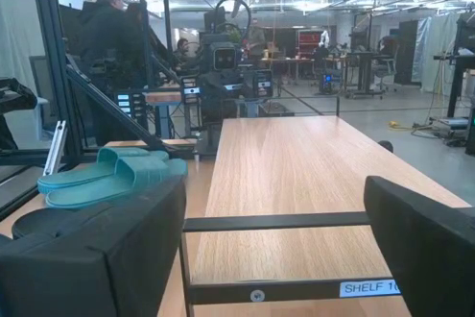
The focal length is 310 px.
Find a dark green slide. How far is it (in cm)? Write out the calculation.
Position in the image: (141, 171)
Opposite edges: (47, 203), (170, 159)
Span in the image = √((170 − 47)² + (203 − 159)²) = 131 px
Actual span ≈ 25.0 cm
Depth = focal length × actual span / span in the image = 310 × 25.0 / 131 = 59.2 cm
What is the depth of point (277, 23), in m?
4.009
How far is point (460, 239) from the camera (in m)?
0.064
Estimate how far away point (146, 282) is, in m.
0.078
